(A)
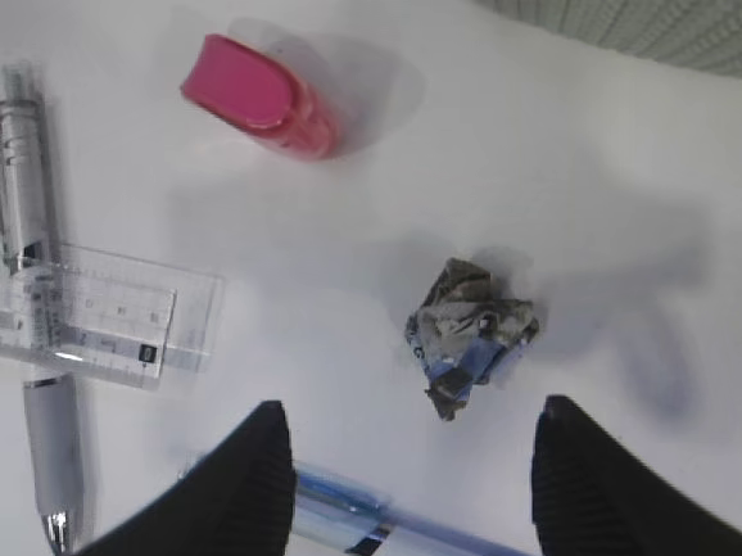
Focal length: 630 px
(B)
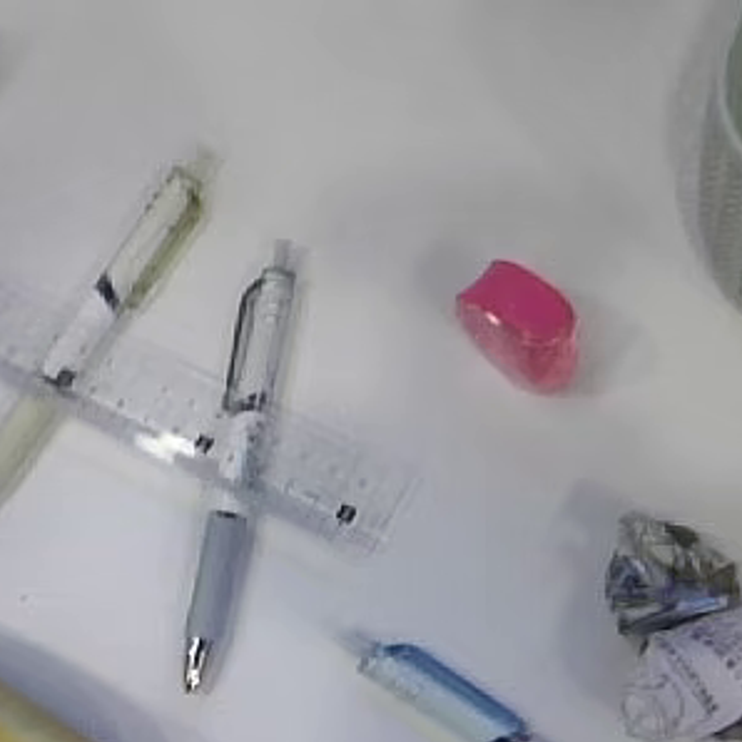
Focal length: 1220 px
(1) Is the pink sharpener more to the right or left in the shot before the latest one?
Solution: Left
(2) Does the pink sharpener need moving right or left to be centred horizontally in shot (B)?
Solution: Left
